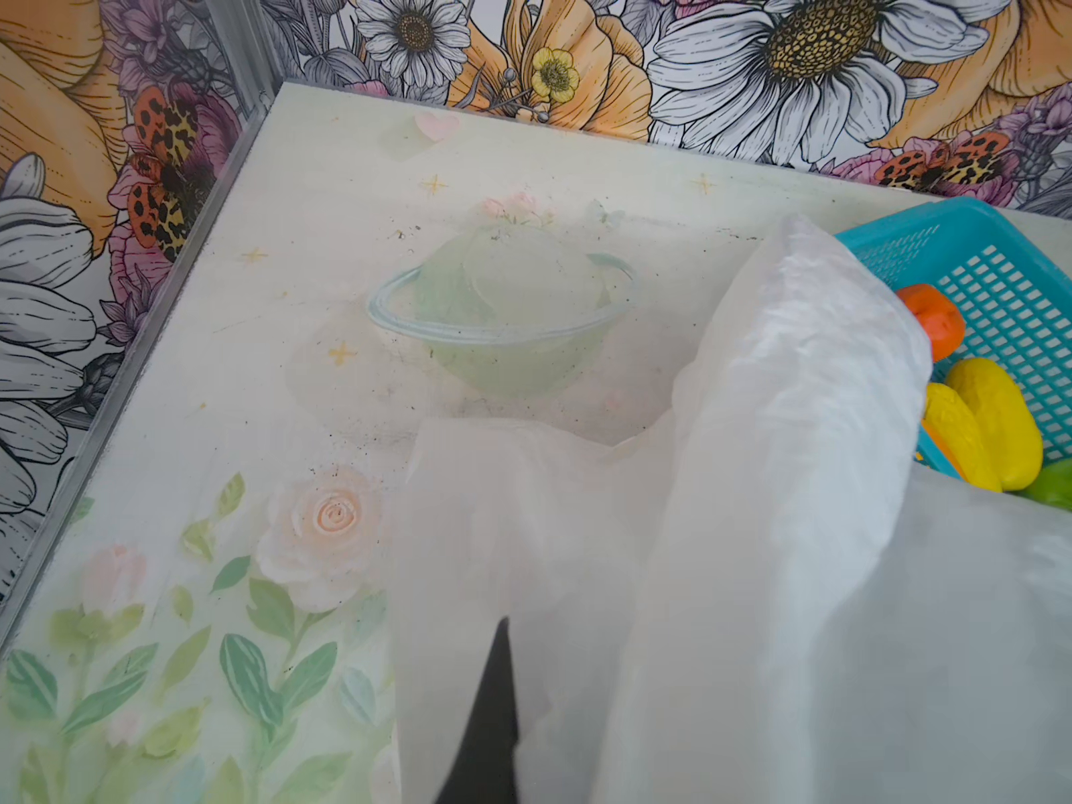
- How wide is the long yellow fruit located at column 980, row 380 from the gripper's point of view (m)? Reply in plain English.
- Edge to edge, the long yellow fruit located at column 980, row 380 spans 0.046 m.
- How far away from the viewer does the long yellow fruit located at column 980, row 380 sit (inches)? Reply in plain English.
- Relative to the camera, the long yellow fruit located at column 980, row 380 sits at a depth of 16.7 in.
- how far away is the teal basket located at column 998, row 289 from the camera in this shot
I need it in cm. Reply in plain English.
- From where the picture was taken, the teal basket located at column 998, row 289 is about 44.1 cm away.
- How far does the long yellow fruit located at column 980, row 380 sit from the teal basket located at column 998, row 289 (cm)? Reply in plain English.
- Taking depth into account, the teal basket located at column 998, row 289 and the long yellow fruit located at column 980, row 380 are 9.3 cm apart.
